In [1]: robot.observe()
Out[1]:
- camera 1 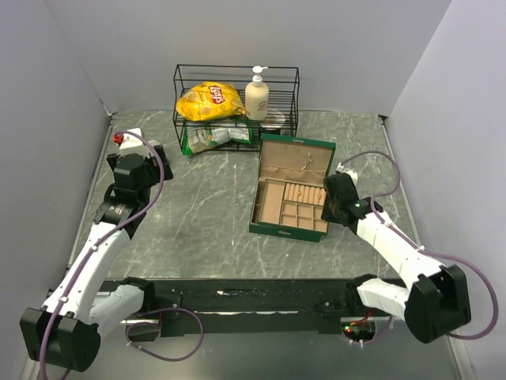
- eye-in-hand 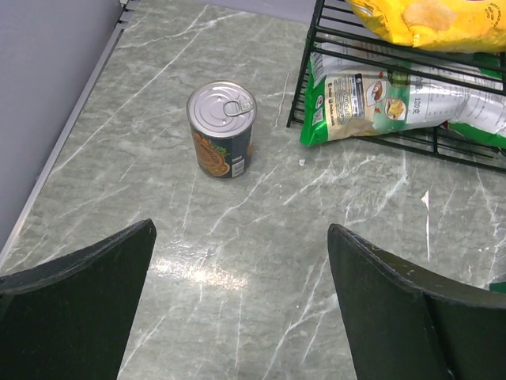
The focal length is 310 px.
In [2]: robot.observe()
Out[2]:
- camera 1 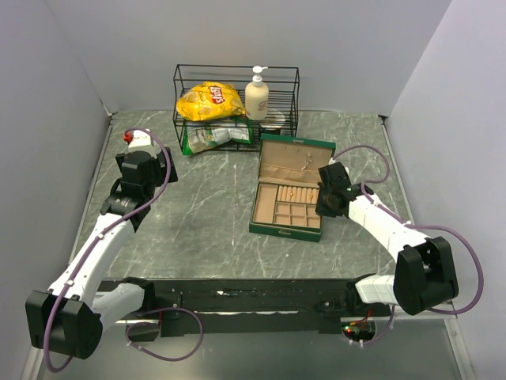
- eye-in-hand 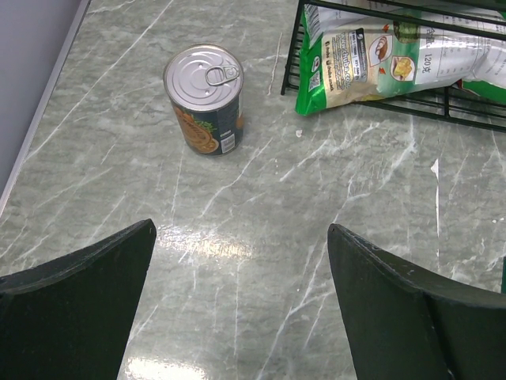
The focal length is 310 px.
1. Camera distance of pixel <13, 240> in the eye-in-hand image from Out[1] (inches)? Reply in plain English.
It's 14.7 inches away.
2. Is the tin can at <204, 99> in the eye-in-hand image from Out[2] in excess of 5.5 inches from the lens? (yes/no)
yes
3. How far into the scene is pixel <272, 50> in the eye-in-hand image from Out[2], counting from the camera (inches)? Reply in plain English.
About 16.9 inches.
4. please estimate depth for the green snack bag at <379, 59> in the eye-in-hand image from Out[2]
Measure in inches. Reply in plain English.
Looks like 12.5 inches.
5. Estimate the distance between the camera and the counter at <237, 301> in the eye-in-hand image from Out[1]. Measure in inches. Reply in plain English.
Its depth is about 14.1 inches.
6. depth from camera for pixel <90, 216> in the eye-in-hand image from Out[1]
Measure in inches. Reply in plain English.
15.2 inches from the camera.
